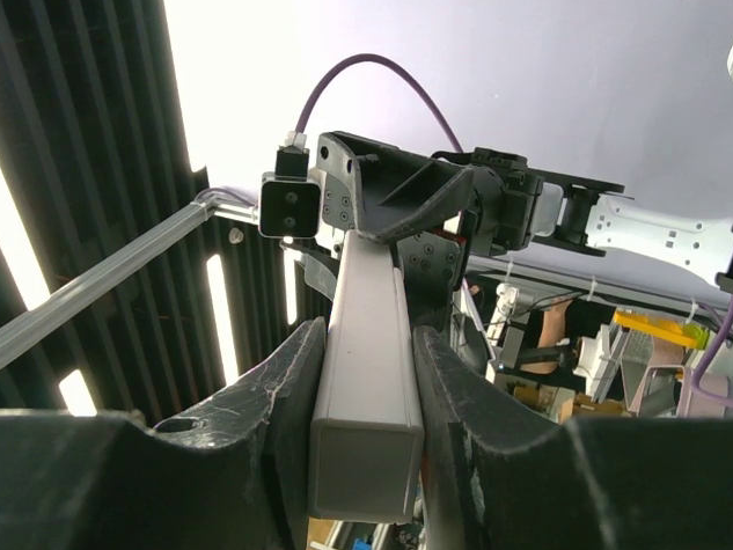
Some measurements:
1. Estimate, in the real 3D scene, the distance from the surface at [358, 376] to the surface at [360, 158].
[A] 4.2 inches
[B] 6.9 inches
B
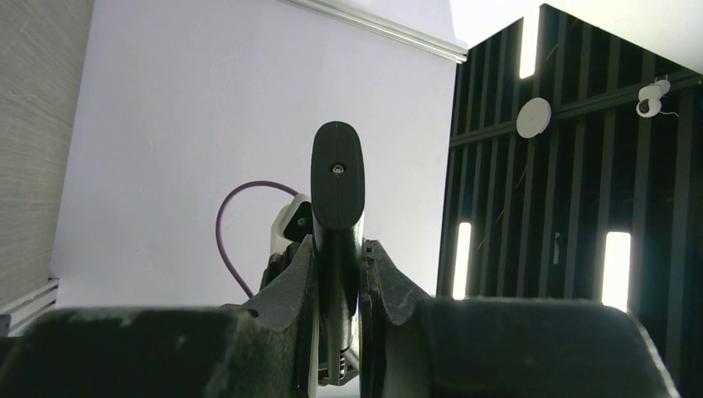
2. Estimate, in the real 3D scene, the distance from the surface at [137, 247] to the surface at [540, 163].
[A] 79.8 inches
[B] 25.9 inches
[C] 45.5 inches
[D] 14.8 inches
A
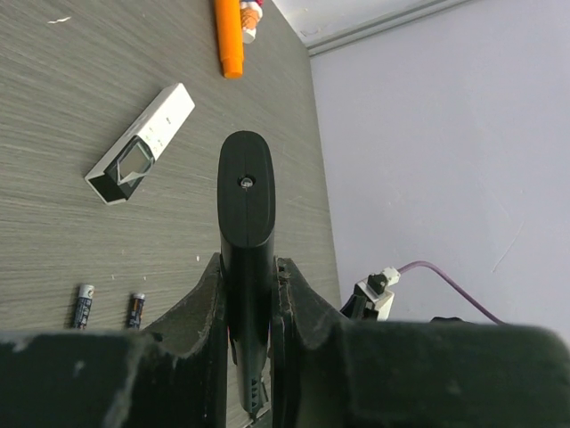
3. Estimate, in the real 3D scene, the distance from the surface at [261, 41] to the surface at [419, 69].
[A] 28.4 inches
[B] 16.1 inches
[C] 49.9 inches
B
